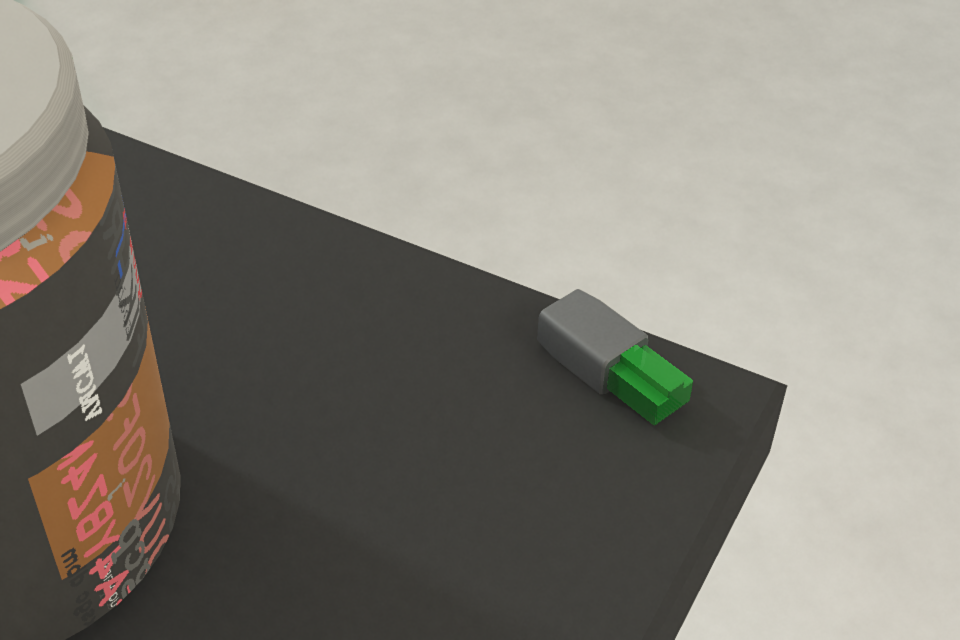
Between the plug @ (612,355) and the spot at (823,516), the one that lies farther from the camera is the spot at (823,516).
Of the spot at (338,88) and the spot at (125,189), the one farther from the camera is the spot at (338,88).
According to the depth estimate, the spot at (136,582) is 25.6 cm from the camera.
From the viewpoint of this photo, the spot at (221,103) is 176.9 cm away.
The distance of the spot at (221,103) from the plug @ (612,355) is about 154.8 cm.
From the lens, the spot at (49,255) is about 20.1 cm away.
